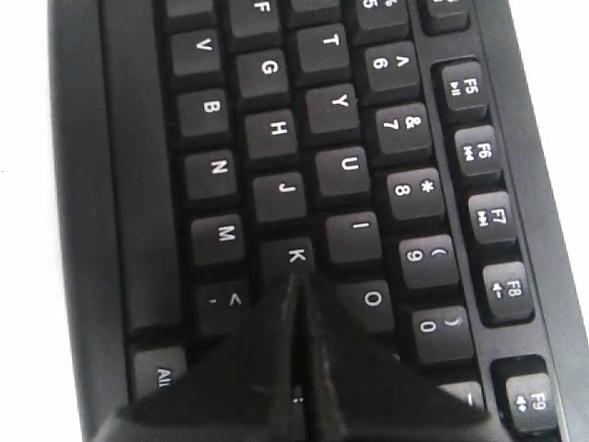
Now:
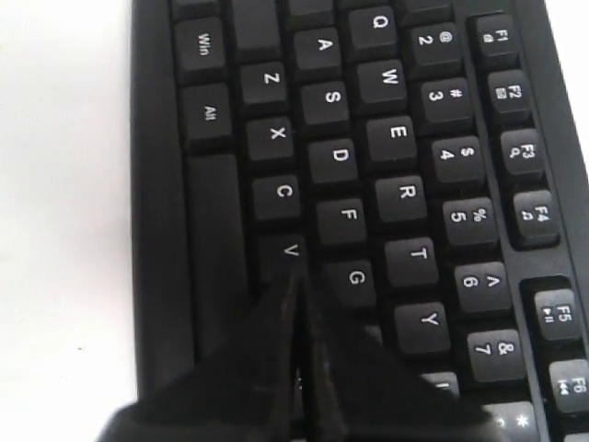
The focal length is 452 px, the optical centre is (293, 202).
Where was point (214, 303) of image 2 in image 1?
[129, 100]
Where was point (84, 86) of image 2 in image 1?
out of view
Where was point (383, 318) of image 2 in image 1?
[297, 105]
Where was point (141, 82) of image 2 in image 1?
out of view
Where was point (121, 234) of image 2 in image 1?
[43, 59]
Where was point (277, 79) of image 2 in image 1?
out of view
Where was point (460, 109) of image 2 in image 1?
out of view
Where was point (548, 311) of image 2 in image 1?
[456, 86]
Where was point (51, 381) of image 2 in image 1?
out of view
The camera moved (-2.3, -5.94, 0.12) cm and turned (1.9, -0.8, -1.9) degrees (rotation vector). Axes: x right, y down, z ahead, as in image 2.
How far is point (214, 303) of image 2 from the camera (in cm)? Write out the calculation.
In image 1: (129, 100)
Lens distortion: small
With the camera's turn undone = (129, 100) rotated by (-1.9, 0.8, 1.9) degrees = (140, 111)
Disparity in y = 111 − 303 = -192 px
Pixels from centre = 111 − 202 = -91 px
Depth = (focal length × move down − pixels from centre × move ahead) / disparity = (452 × (-5.94) − (-91) × 0.12) / (-192) = (-2684.88 − (-10.92)) / (-192) = -2673.96 / (-192) = 13.9 cm
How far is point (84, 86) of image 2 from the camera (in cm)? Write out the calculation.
In image 1: out of view, so can't triangulate
Depth by eye ≈ 17.4 cm
